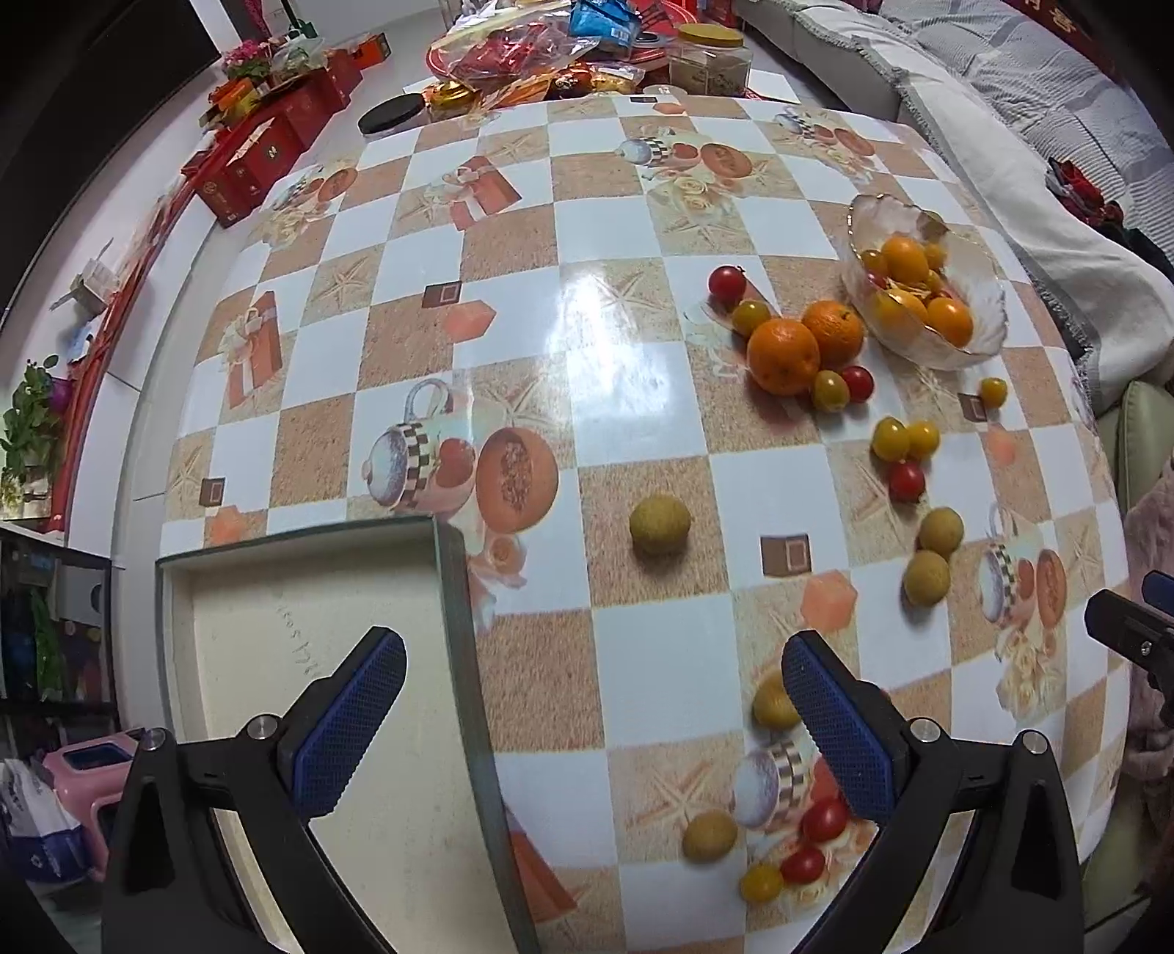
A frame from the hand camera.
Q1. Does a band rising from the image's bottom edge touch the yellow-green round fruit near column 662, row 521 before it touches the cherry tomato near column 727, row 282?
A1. yes

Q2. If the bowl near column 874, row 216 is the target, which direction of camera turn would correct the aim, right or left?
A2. right

